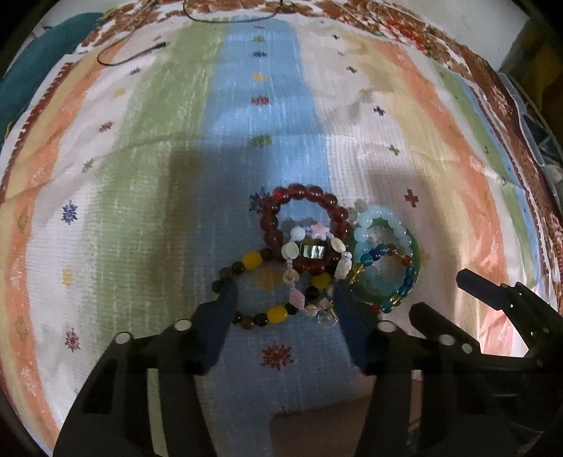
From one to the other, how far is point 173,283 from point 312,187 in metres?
0.130

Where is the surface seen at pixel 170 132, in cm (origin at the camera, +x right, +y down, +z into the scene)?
(-11.0, -9.6, 17.2)

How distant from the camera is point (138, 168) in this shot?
15.4 cm

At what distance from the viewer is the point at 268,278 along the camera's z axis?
15.3cm

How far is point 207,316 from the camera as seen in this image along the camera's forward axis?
0.273 feet

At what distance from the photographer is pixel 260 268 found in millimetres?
154

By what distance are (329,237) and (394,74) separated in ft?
1.115

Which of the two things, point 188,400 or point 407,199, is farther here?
point 407,199

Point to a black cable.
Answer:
(130,58)

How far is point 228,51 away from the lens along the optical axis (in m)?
0.222

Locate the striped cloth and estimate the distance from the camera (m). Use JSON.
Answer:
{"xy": [141, 176], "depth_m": 0.153}

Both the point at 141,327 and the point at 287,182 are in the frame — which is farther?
the point at 287,182

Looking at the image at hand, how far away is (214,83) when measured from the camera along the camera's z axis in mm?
199

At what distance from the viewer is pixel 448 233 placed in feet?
0.605

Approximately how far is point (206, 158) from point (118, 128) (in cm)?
12.9

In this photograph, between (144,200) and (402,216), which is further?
(402,216)

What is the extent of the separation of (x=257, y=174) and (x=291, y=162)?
0.031 metres

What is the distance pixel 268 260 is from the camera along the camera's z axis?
15.5 cm

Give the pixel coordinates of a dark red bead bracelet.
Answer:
(305, 194)

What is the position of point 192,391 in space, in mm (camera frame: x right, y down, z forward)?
(-27, 46, 46)
